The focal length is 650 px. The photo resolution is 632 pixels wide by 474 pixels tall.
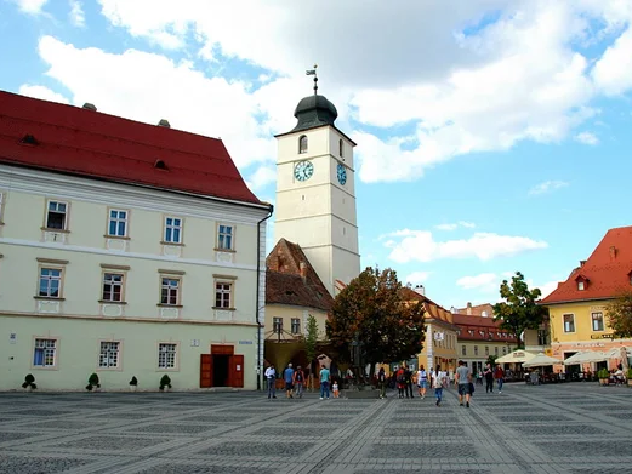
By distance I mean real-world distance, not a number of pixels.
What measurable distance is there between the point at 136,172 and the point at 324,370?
14.1 metres

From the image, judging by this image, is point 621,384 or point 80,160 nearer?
point 80,160

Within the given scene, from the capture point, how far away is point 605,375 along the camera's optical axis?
40.0 meters

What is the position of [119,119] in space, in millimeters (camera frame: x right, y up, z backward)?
(-11257, 6742, -37172)

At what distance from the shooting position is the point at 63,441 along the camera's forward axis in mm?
12545

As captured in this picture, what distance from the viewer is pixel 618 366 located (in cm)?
4910

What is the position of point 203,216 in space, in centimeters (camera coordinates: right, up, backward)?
(-604, 110, -3467)

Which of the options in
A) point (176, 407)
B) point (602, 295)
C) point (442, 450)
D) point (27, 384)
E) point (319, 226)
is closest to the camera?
point (442, 450)

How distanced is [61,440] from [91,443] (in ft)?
2.41

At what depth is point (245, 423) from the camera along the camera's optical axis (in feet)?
55.1

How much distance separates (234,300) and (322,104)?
138 ft

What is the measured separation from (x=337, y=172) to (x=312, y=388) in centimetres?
3376

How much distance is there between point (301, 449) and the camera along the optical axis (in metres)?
11.9

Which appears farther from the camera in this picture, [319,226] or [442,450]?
[319,226]

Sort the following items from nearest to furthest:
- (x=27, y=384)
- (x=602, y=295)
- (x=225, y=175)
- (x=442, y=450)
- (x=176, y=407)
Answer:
(x=442, y=450), (x=176, y=407), (x=27, y=384), (x=225, y=175), (x=602, y=295)

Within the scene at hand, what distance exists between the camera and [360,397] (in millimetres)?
29868

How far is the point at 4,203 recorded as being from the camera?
29283 mm

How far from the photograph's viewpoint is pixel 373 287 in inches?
1605

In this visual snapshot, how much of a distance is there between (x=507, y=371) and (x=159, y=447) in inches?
2004

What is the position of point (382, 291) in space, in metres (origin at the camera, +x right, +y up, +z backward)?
(4.17, -3.41, -40.36)

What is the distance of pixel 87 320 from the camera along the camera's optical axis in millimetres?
30524

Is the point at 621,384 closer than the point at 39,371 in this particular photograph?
No

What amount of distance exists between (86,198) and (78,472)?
23991mm
